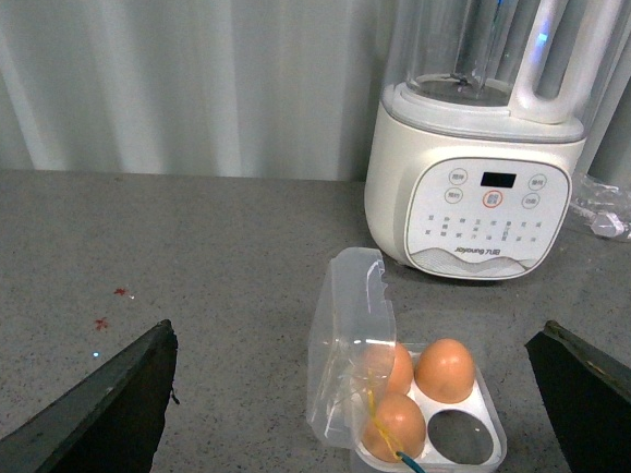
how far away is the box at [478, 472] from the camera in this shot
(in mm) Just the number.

264

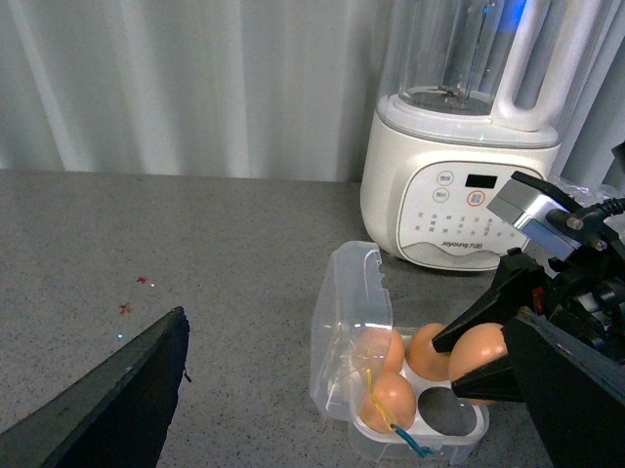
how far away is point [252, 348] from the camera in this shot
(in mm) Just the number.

372

